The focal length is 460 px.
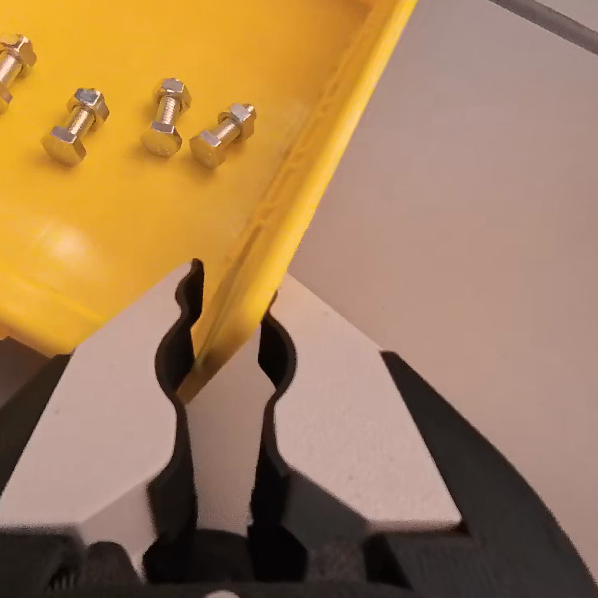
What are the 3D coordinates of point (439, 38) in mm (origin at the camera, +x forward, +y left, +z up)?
(310, -85, 165)

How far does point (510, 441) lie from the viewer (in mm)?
223

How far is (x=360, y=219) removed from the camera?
0.24 m

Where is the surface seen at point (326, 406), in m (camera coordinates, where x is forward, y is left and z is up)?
(0.084, -0.004, -0.020)

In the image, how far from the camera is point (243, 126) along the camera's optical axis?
0.716ft

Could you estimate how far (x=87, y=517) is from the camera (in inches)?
2.36

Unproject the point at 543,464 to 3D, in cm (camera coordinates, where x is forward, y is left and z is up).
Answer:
(22.4, -10.5, -7.5)

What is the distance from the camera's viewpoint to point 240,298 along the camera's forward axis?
0.368 ft

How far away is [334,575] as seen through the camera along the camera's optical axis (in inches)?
2.29

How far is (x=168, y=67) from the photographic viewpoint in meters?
0.23

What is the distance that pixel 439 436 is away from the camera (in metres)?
0.08

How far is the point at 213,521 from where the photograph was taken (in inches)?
6.58
